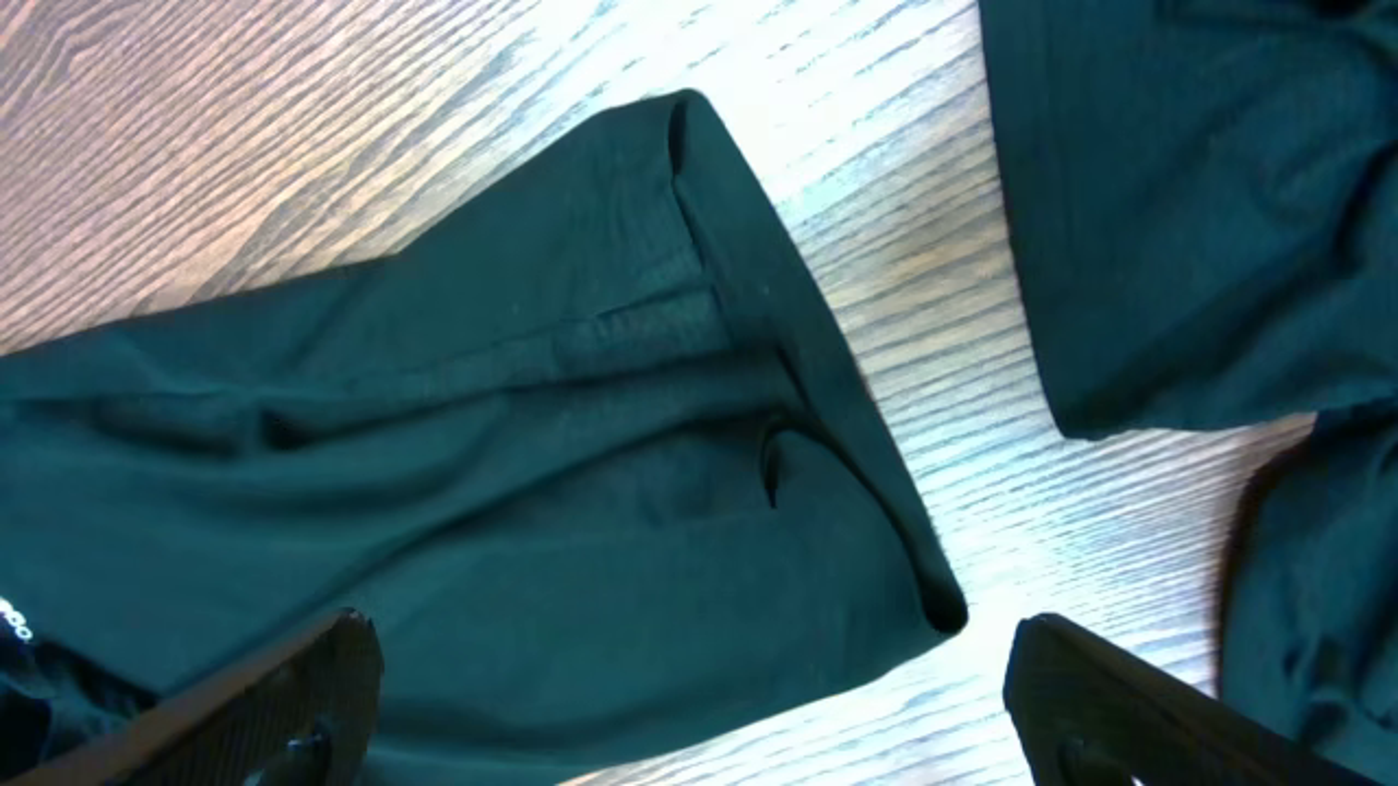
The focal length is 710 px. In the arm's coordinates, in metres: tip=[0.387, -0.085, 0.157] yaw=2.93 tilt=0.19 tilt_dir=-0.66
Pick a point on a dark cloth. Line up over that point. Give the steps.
Dark cloth: pixel (516, 437)
Going straight down, the gripper lands at: (773, 335)
Error right in the image: about -0.097 m
Error up in the image: about -0.045 m
Image right, in the arm's axes = (cos(yaw), sin(yaw)) = (cos(2.93), sin(2.93)) = (-0.978, 0.210)
Image up, in the arm's axes = (-sin(yaw), cos(yaw)) = (-0.210, -0.978)
Move = error right * image right + error up * image up = -0.097 * (-0.978, 0.210) + (-0.045) * (-0.210, -0.978) = (0.104, 0.024) m
Target = tip + move = (0.387, -0.085) + (0.104, 0.024) = (0.491, -0.061) m
Distance to move = sqrt(0.104^2 + 0.024^2) = 0.107 m
Lined up before the move (within 0.02 m)? 0.107 >= 0.02, so no
